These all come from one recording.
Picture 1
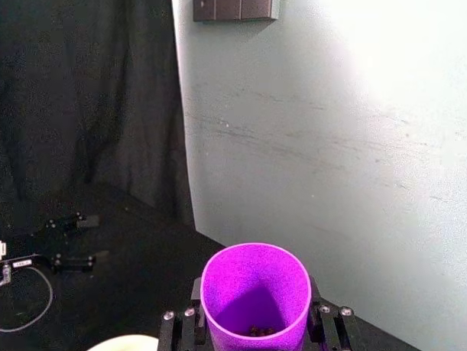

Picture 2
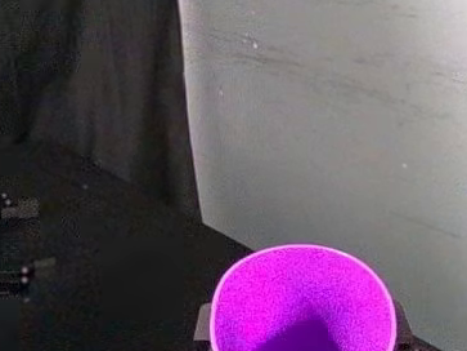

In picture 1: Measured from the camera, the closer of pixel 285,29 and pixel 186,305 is pixel 186,305.
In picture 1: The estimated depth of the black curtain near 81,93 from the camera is 835 mm.
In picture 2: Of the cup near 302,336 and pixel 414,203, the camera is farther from pixel 414,203.
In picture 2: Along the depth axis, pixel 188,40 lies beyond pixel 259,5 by 152 mm.
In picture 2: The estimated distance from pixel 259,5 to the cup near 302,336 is 789 mm.
